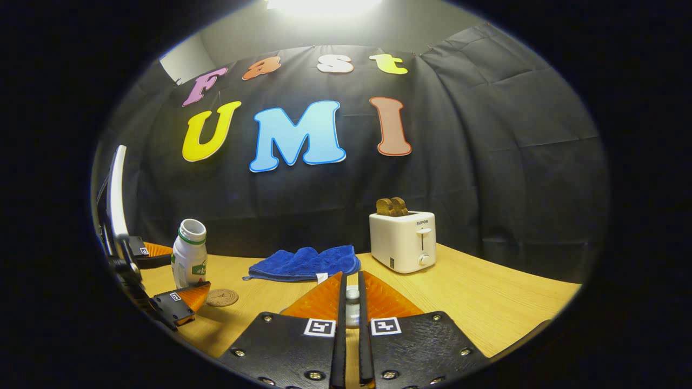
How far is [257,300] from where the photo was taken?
272 millimetres

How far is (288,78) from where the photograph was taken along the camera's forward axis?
665mm

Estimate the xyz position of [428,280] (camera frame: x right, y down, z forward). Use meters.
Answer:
(0.184, 0.212, 0.323)

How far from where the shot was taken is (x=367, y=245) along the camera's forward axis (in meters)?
0.65

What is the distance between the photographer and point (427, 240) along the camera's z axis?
1.269 ft

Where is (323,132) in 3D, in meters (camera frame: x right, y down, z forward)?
(-0.101, -0.307, 0.647)

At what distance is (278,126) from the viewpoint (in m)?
0.62

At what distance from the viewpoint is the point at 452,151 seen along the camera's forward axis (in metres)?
0.64

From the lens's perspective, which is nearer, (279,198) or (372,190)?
(279,198)

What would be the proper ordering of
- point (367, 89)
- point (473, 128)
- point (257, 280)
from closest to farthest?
point (257, 280) → point (473, 128) → point (367, 89)

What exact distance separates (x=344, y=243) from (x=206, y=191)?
0.64 m

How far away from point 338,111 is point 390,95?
32.6 centimetres

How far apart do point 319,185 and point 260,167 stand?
0.25m

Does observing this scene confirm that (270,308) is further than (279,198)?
No

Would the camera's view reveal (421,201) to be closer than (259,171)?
No

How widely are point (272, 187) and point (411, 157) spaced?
59.4cm

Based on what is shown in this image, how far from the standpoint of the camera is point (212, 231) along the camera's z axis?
557mm

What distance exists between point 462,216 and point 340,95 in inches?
32.34

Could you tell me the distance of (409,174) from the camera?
698mm

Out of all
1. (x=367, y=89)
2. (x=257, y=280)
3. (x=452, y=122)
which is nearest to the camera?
(x=257, y=280)

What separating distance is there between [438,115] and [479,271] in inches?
31.48

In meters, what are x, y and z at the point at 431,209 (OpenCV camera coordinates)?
(0.365, 0.052, 0.696)

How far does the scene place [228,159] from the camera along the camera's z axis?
57.5 cm
